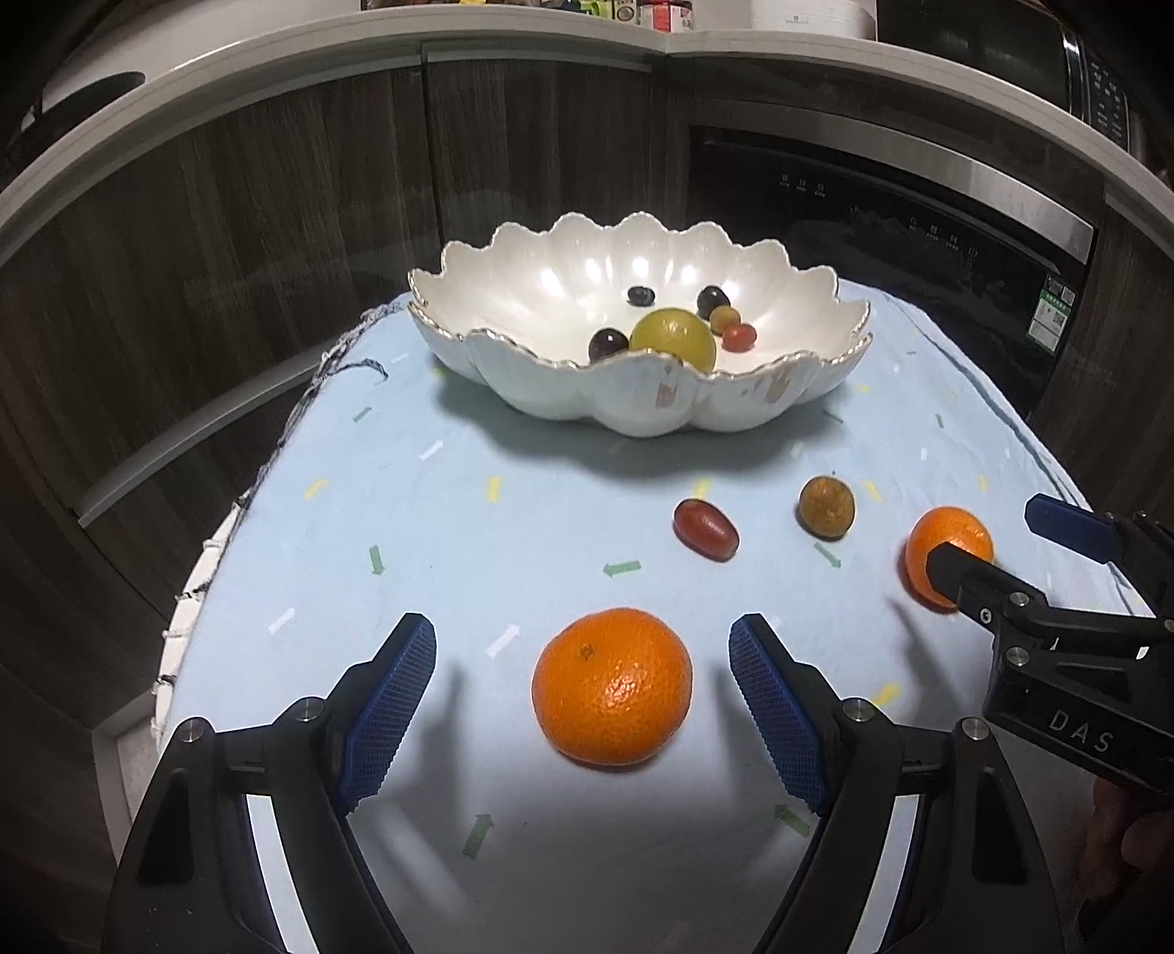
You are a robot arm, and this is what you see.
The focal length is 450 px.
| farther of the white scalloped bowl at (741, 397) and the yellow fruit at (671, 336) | The yellow fruit |
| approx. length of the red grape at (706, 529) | 31 millimeters |
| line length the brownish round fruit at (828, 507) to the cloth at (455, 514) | 162 millimeters |
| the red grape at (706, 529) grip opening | 20 millimeters |
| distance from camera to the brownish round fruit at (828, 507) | 172 millimeters |
